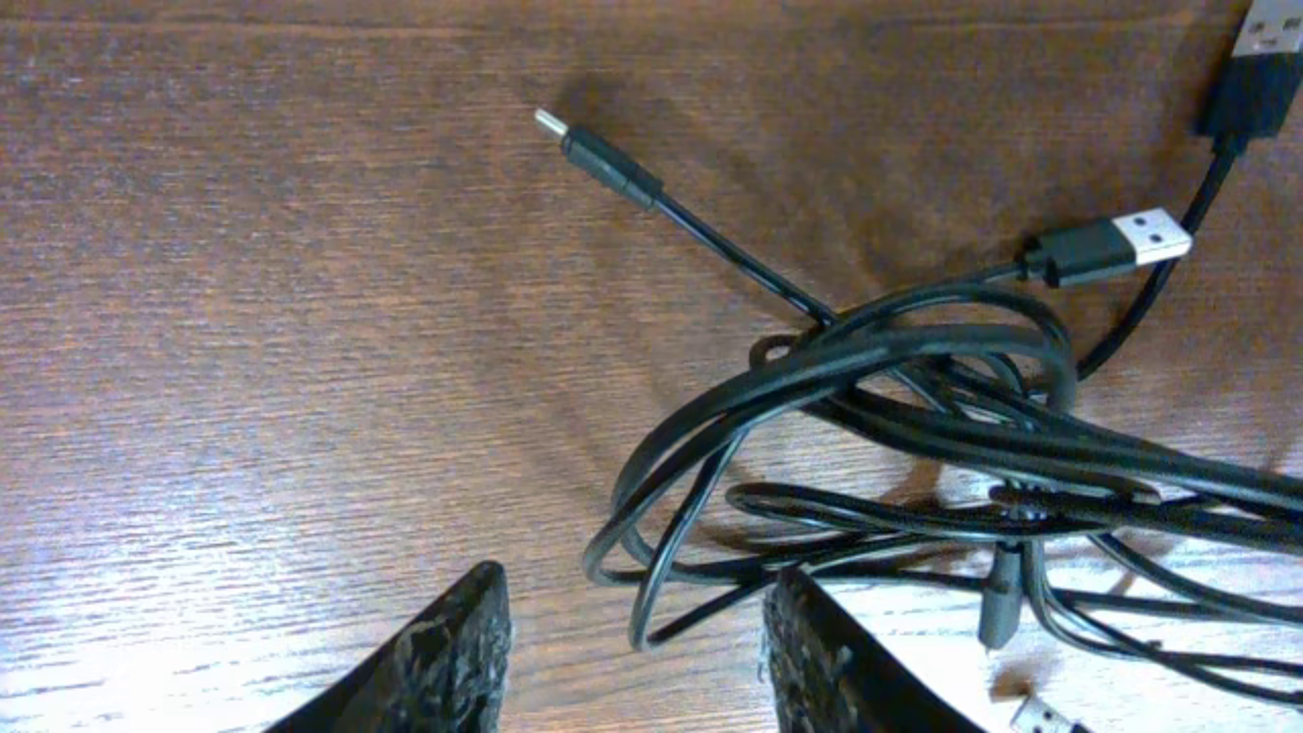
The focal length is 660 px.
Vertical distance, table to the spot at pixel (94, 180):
0.0 cm
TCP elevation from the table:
6.8 cm
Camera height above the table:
14.8 cm
